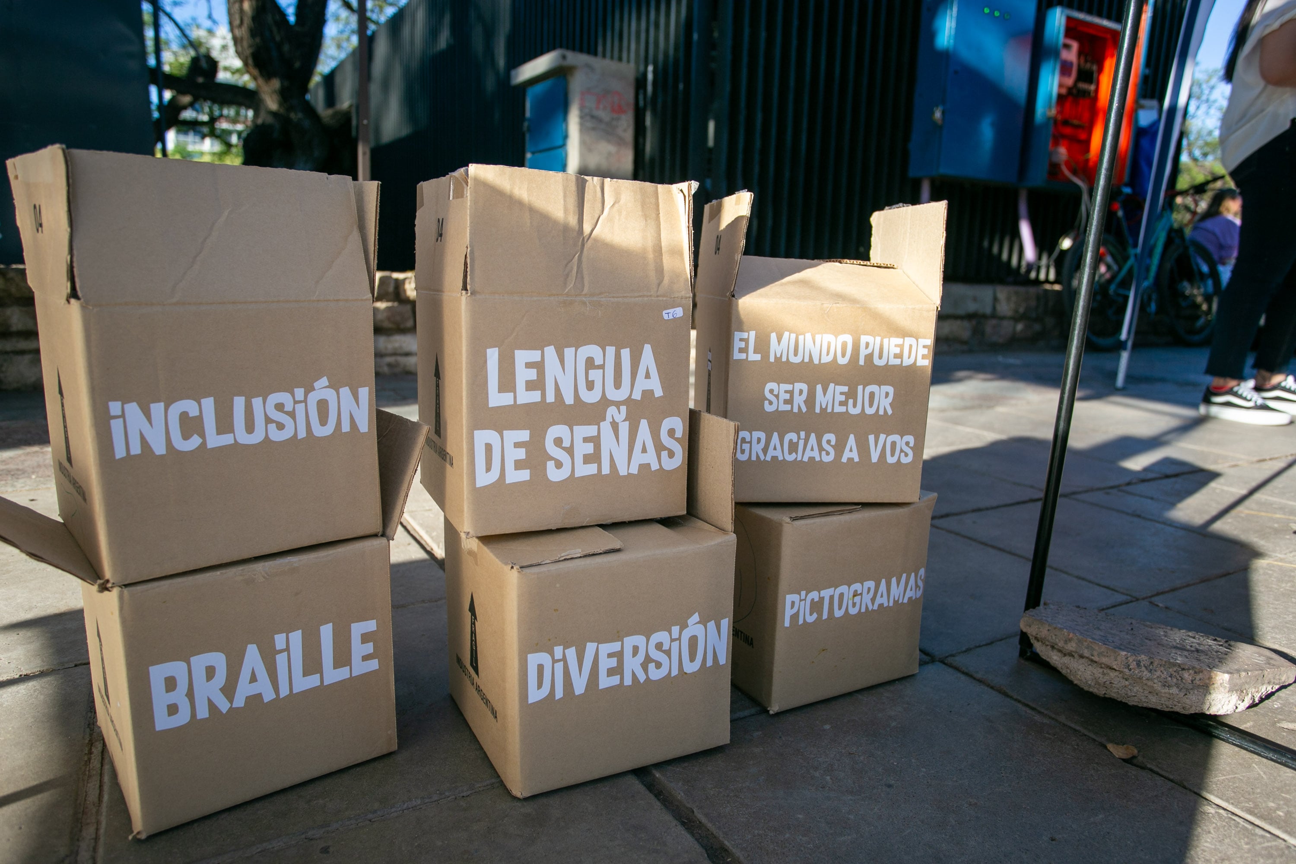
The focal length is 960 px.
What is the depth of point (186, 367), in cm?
130.0
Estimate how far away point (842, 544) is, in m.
1.757
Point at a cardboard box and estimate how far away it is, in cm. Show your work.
Location: (202, 357)
Endpoints: (152, 158), (253, 554)
Apparent span = sqrt((253 - 152)^2 + (554 - 158)^2) = 409 px
Physical span: about 56.3 cm
Depth = focal length * physical span / apparent span = 960 * 56.3 / 409 = 132.1 cm
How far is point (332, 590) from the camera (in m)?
1.466
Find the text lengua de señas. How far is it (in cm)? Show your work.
Location: (591, 403)
Endpoints: (474, 429), (679, 416)
Apparent span = sqrt((679 - 474)^2 + (429 - 416)^2) = 205 px
Physical span: about 32.2 cm
Depth = focal length * physical span / apparent span = 960 * 32.2 / 205 = 150.8 cm
